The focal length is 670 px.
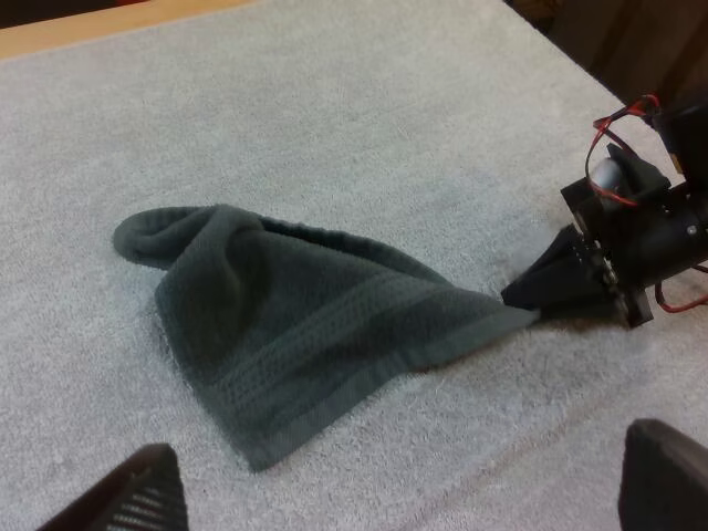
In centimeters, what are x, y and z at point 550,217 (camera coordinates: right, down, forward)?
(15.8, -5.2, 58.1)

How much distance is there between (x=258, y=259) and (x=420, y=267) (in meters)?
0.122

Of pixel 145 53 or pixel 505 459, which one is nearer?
pixel 505 459

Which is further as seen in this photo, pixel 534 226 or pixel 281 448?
pixel 534 226

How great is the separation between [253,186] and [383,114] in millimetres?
151

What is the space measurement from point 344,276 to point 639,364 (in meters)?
0.235

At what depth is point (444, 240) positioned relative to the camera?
540 mm

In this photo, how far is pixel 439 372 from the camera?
0.471 meters

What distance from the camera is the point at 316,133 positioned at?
578 mm

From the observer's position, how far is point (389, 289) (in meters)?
0.465

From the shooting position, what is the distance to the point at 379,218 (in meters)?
0.539

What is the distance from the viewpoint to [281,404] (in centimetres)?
43.1

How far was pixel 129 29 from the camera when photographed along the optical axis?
602mm

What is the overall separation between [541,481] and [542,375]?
0.078 meters

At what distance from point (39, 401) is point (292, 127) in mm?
296

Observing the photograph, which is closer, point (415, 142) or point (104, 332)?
point (104, 332)

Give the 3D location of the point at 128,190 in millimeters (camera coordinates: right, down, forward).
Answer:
(-176, -64, 503)

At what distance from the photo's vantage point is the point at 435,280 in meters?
0.503

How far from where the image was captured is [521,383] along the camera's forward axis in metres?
0.479

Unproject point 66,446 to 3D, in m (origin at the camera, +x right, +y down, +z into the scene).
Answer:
(-0.172, 0.097, 0.390)

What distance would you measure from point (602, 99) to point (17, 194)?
0.546 m
